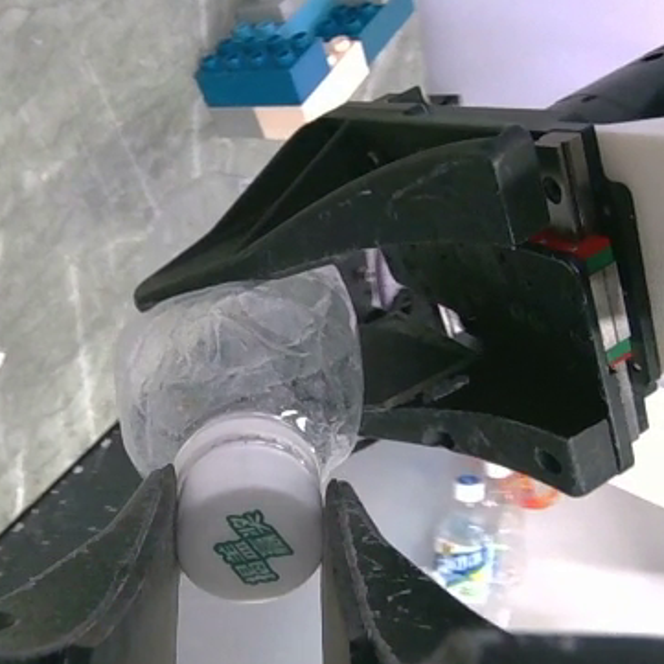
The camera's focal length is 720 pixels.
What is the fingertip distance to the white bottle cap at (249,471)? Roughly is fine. 16 mm
